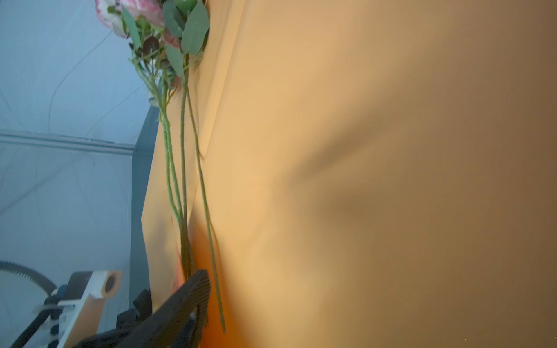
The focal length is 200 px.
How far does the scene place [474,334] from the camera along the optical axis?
7.1cm

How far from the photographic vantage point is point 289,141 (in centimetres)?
14.0

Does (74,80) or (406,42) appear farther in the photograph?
(74,80)

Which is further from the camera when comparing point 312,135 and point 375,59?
point 312,135

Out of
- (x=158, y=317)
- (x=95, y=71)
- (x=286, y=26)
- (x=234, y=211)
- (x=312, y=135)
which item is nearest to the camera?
(x=158, y=317)

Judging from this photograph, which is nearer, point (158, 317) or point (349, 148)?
point (158, 317)

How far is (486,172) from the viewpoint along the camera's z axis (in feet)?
0.234

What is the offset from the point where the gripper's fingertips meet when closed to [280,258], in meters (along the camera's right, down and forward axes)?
(0.000, 0.011, 0.049)

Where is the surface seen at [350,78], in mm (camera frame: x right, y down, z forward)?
(39, -48, 110)

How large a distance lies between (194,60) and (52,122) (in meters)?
0.633

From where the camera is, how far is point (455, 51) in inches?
3.11

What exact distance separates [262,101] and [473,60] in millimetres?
129

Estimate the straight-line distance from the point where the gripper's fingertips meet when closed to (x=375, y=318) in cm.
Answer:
5.0

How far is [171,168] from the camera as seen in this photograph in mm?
331

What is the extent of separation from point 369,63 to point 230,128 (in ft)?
0.469

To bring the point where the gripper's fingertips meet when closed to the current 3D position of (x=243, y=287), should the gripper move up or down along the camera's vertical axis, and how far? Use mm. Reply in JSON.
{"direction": "down", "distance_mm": 48}

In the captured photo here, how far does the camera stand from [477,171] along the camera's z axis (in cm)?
7.3

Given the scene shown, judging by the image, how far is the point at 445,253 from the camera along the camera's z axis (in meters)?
0.078

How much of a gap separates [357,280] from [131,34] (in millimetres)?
369

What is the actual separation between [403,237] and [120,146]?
946 mm

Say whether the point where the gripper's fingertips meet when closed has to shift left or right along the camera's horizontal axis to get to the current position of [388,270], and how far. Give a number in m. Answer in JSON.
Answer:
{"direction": "right", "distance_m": 0.052}

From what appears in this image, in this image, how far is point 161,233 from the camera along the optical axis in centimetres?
38.0

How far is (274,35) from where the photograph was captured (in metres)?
0.159

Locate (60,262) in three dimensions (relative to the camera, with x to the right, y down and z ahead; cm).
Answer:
(-64.3, 25.2, 56.4)

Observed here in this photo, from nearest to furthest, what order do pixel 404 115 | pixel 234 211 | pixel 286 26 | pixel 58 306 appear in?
pixel 404 115, pixel 286 26, pixel 234 211, pixel 58 306

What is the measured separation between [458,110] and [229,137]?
0.586 ft

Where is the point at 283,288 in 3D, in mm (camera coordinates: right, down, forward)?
(1, 80, 140)
